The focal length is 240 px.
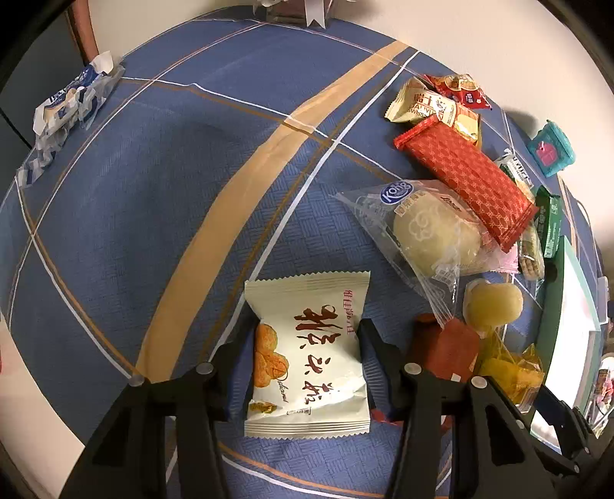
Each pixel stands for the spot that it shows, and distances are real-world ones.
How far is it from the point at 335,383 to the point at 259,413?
0.137ft

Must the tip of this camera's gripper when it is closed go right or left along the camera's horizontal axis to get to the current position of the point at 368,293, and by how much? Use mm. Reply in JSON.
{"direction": "right", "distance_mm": 37}

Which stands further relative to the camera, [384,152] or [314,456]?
[384,152]

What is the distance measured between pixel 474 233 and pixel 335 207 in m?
0.086

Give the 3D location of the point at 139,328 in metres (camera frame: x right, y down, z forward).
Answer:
(-0.099, 0.039, 0.112)

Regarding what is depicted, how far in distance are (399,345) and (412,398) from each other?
71 mm

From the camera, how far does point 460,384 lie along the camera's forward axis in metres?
0.066

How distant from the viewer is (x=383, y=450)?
11.0 cm

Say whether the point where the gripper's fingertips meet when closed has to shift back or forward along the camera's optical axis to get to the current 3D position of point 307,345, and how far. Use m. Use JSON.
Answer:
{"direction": "back", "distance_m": 0.026}

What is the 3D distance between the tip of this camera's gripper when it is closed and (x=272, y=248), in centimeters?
4.8

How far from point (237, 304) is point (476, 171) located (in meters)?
0.188

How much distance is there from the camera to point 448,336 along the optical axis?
111 mm

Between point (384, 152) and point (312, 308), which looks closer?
point (312, 308)

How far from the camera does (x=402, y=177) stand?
16.1cm

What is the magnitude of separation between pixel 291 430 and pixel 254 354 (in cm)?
4.6

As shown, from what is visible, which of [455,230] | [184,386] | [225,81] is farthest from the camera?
[225,81]

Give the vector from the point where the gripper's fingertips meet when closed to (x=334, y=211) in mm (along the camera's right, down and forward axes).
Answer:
(18, -68, 15)

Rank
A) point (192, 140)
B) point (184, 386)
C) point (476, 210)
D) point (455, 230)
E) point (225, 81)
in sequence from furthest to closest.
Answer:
1. point (225, 81)
2. point (192, 140)
3. point (476, 210)
4. point (455, 230)
5. point (184, 386)

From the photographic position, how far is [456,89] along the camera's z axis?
187 mm

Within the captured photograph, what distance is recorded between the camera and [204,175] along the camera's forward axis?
5.57 inches

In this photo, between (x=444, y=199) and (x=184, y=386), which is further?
(x=444, y=199)

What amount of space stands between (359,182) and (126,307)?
0.573ft

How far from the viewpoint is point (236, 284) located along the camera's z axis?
0.416 feet

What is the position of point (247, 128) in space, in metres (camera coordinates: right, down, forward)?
(-0.045, -0.104, 0.156)

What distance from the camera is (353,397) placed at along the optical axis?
0.106m

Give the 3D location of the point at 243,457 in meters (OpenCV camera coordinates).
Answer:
(-0.036, 0.113, 0.100)

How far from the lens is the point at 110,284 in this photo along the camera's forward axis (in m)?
0.115
